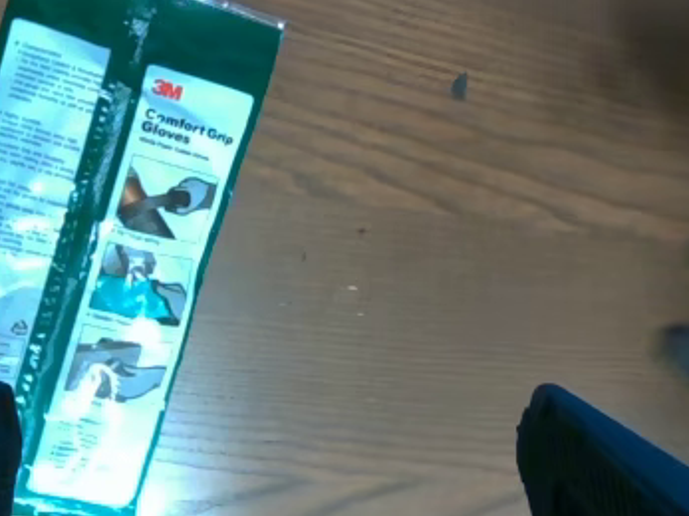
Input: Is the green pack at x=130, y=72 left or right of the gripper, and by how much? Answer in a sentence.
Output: The side offset from the fingertips to the green pack at x=130, y=72 works out to 0.069 metres left.
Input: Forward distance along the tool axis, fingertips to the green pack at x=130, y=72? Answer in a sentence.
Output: Along the gripper's pointing direction, the green pack at x=130, y=72 lies ahead of the fingertips by 0.255 metres.
